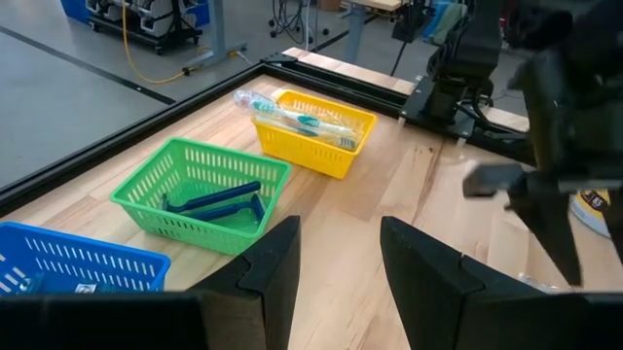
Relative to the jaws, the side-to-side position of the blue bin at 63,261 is 0.23 m left.
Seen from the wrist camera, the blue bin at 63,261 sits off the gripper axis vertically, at 0.11 m down.
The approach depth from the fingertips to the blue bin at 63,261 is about 0.14 m.
